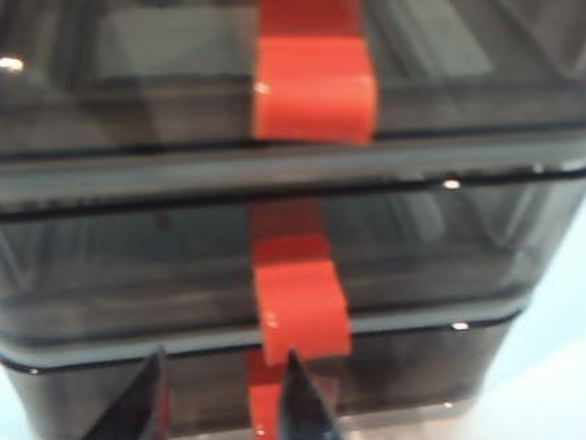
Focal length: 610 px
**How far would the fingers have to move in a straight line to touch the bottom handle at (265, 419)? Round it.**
approximately 6 cm

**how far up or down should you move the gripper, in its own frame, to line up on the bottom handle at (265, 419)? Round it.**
6 cm down

